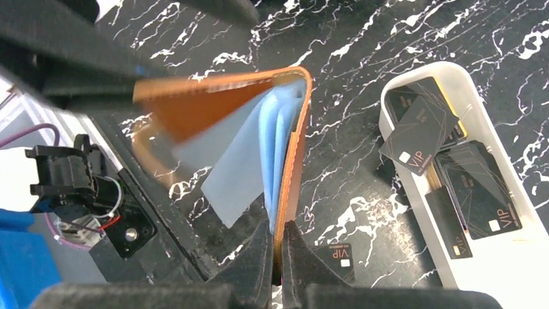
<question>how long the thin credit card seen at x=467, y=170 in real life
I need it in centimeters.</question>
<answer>about 10.6 centimeters</answer>
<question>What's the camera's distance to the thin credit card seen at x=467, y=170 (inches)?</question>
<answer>about 14.7 inches</answer>
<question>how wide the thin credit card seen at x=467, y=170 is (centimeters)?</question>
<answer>about 6.0 centimeters</answer>
